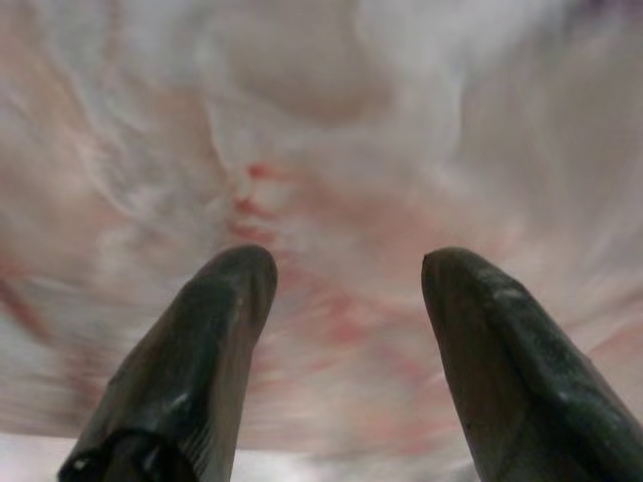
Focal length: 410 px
Given the spot at (158, 256) and the spot at (239, 99), return the one farther from the camera.
spot at (158, 256)
What distance separates the spot at (288, 115) from the spot at (42, 62)? I need it in cm. Just the number.
9.4
How much distance lies between the spot at (613, 238) and the spot at (239, 99), point to point? I need it in cm. Just the number.
20.8
Work out how far the spot at (622, 306) is from the camera's viewpoint. I need it in cm. Just the number.
27.3
